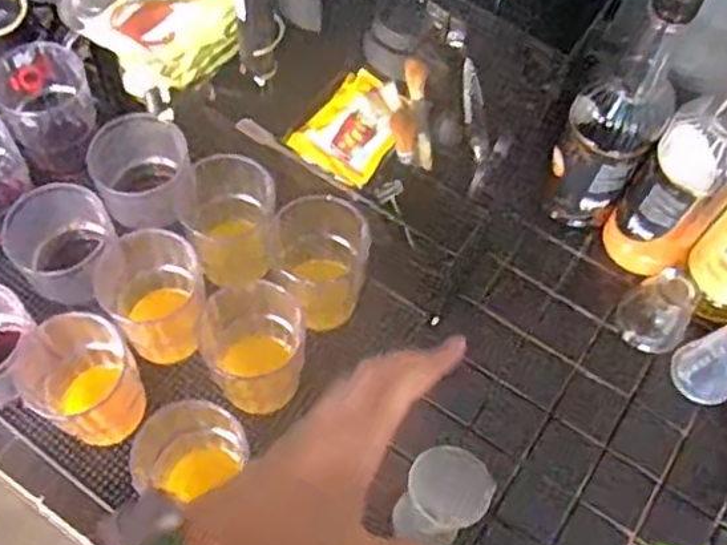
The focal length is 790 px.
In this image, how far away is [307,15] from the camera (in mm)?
689

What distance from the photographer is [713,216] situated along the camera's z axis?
0.680 meters

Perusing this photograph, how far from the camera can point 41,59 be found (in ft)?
2.428

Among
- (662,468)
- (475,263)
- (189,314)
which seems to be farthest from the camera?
(475,263)

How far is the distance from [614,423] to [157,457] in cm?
38.1

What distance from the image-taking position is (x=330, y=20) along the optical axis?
692mm

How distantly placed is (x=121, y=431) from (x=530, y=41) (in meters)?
0.474

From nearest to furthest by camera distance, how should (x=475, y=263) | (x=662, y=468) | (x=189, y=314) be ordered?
(x=189, y=314) < (x=662, y=468) < (x=475, y=263)

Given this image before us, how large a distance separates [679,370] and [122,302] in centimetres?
48.0

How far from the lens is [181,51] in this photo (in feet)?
2.267

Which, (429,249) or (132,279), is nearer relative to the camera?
(132,279)

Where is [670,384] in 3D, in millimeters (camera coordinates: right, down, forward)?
(266, 98, 700)

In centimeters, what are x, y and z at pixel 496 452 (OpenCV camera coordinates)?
(11.1, 15.0, 66.7)

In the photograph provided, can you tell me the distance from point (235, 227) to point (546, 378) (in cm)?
30.6

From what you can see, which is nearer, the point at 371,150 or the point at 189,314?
the point at 189,314

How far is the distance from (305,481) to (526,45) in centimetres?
46.0

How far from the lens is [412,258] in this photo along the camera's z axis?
28.35 inches

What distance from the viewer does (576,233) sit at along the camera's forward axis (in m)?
0.762

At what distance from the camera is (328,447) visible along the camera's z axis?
410mm

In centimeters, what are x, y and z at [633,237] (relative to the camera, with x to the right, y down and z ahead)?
(23.8, -3.1, 71.0)

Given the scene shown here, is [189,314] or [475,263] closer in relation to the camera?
[189,314]

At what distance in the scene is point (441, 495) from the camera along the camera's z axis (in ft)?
1.710

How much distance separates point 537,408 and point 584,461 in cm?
5.7
